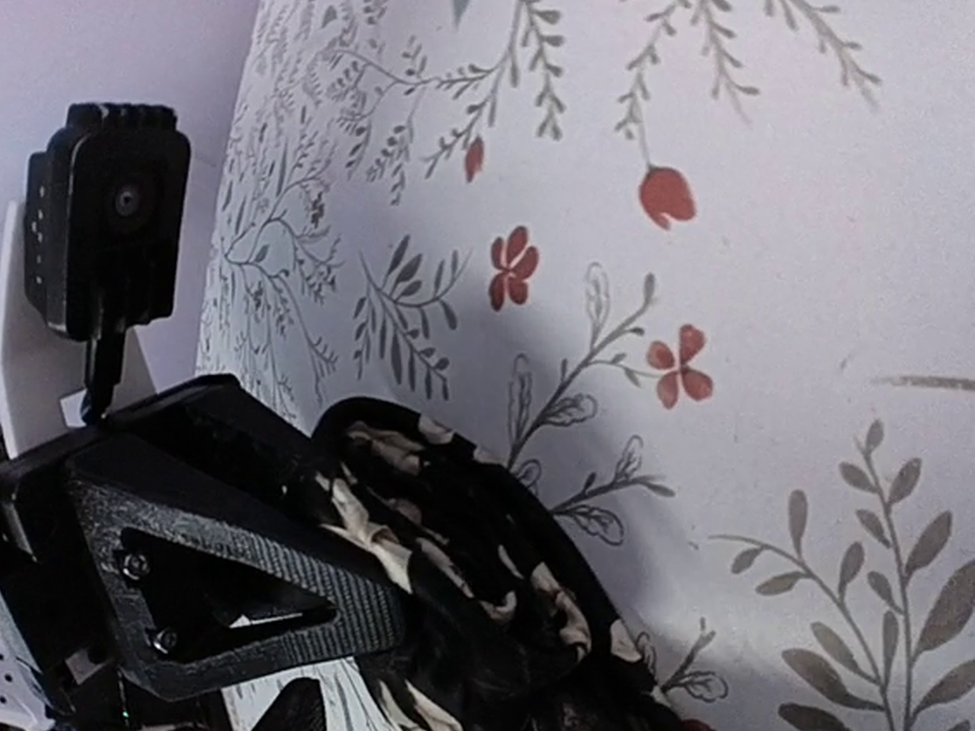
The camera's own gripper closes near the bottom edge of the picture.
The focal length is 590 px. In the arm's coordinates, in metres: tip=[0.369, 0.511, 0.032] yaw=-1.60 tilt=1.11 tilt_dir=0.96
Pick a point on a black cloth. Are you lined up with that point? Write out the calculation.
Black cloth: at (503, 683)
Spot straight below the gripper: (436, 695)
Offset right in the picture: about 0.017 m
Offset up in the picture: about 0.008 m
Picture right, in the arm's axes = (cos(yaw), sin(yaw)) = (cos(-1.60), sin(-1.60)) = (-0.029, -1.000)
Picture up, in the arm's axes = (-sin(yaw), cos(yaw)) = (1.000, -0.029)
Move = offset right * picture right + offset up * picture up = 0.017 * (-0.029, -1.000) + 0.008 * (1.000, -0.029) = (0.008, -0.017) m
Target = tip + move = (0.369, 0.511) + (0.008, -0.017) = (0.377, 0.494) m
Distance to move = sqrt(0.008^2 + (-0.017)^2) = 0.019 m
Lined up (within 0.02 m)? 0.019 < 0.02, so yes
